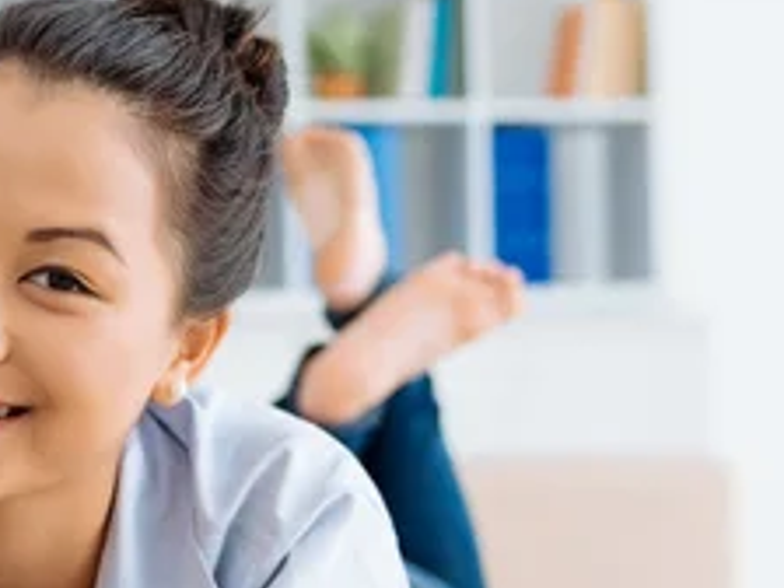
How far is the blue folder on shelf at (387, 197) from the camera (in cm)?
380.1
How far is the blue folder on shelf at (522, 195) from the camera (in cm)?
381.1
